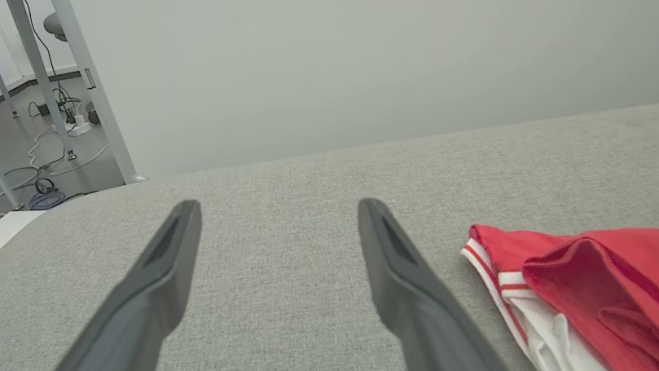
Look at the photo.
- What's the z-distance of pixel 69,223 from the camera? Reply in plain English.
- Depth: 400 millimetres.
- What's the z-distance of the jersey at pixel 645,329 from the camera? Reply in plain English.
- Depth: 190 millimetres.
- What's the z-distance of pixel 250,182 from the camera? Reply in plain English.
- Depth: 419 millimetres.
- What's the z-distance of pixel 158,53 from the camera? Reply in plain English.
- Depth: 607 millimetres.
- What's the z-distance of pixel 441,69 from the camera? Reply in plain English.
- Depth: 670 millimetres.
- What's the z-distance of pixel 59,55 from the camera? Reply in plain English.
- Depth: 2265 millimetres.
